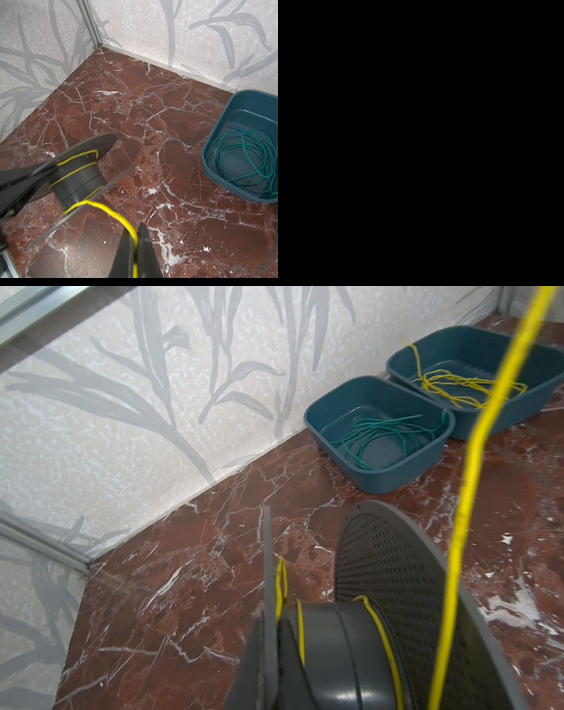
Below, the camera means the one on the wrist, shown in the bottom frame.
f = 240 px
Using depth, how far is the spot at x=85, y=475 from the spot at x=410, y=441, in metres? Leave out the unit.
0.655
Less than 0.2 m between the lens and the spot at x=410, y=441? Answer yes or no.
No
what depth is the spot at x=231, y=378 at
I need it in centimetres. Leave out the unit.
49.1
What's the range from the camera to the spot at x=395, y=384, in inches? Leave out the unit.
17.1
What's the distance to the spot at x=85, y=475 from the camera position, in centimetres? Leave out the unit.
49.5
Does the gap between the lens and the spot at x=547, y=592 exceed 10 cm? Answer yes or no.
Yes
